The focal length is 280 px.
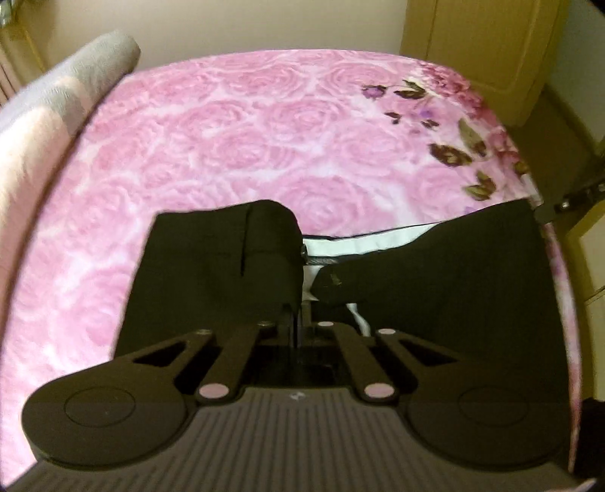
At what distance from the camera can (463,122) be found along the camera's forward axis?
1.107ft

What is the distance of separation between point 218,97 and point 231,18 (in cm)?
78.4

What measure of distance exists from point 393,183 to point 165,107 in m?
0.392

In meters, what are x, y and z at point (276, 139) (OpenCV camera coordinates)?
(-0.029, -0.143, 0.334)

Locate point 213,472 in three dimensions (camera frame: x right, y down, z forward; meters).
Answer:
(-0.015, 0.039, 0.038)

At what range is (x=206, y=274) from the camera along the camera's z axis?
0.791 ft

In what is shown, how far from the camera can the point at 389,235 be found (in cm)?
25.5

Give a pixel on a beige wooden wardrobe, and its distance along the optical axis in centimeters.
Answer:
(484,49), 73.5 centimeters

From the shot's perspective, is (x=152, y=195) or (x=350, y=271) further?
(x=152, y=195)

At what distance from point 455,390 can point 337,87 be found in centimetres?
43.1

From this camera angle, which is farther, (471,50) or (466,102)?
(471,50)

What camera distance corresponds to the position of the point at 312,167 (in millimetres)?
308

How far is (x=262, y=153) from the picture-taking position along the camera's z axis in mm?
324

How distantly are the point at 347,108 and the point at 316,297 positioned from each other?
0.893ft

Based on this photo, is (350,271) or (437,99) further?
(437,99)

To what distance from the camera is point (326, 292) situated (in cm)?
22.8

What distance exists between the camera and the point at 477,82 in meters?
0.897

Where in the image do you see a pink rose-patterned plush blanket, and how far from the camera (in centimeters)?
(212, 144), 34.1 centimeters

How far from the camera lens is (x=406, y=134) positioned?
327 millimetres
